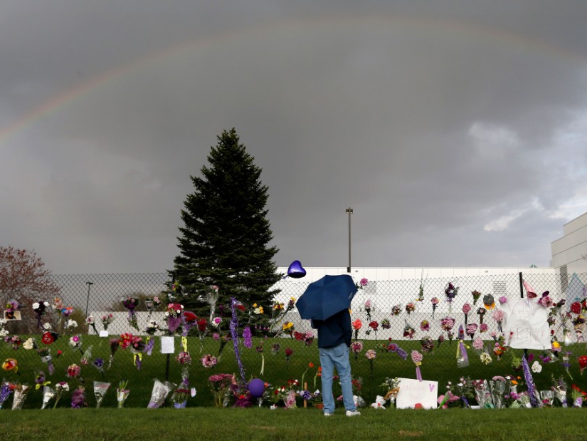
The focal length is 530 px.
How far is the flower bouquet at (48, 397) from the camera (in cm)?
800.8
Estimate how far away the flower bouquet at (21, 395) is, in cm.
794.9
